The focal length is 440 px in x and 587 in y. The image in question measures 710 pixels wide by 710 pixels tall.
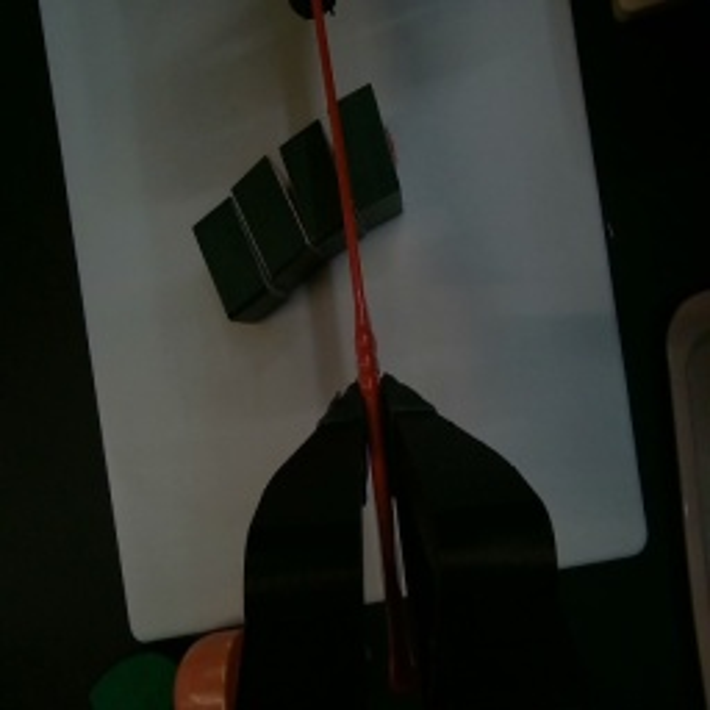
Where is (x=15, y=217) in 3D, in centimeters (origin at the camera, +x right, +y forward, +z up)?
(-19.3, 24.2, 5.8)

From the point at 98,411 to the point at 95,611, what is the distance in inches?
3.30

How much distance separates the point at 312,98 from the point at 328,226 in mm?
67

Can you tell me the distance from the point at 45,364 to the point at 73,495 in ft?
0.187

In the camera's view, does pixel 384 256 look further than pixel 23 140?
No

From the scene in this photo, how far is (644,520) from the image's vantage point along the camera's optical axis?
0.202m

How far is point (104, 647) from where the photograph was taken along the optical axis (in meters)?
0.239

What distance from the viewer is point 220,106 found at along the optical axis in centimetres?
22.3

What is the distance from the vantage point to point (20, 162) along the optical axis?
0.241m

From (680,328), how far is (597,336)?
3.6cm

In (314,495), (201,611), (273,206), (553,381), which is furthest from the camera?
(201,611)

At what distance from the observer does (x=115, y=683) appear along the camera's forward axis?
232 millimetres

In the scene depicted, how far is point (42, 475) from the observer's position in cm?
24.2

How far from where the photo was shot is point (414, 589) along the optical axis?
0.344 ft

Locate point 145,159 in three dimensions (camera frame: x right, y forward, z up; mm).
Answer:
(-113, 229, 78)

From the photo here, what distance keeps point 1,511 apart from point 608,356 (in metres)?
0.332

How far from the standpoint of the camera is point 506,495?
78 mm

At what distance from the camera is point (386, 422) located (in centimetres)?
11.3

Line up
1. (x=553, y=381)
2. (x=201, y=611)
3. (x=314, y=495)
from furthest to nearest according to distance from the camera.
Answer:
(x=201, y=611) > (x=553, y=381) > (x=314, y=495)

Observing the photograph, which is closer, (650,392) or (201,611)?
(650,392)

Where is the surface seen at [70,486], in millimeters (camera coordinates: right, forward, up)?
(-160, 240, -55)

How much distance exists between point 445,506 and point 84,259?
23.4 centimetres

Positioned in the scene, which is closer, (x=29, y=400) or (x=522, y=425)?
(x=522, y=425)
